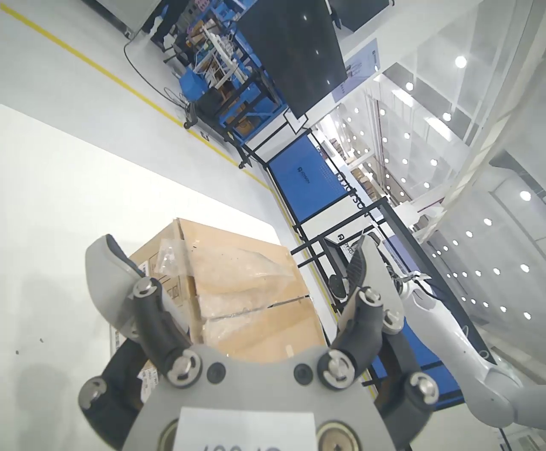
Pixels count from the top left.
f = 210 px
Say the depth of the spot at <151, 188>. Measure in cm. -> 45.3 centimetres, roughly.
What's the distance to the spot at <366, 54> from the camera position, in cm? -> Estimated at 294.5 centimetres.
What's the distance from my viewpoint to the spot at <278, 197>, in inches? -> That's 149.8 inches.
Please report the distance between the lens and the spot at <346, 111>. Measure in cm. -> The depth is 448.2 centimetres.
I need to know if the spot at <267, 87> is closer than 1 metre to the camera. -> no
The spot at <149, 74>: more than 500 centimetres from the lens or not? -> no
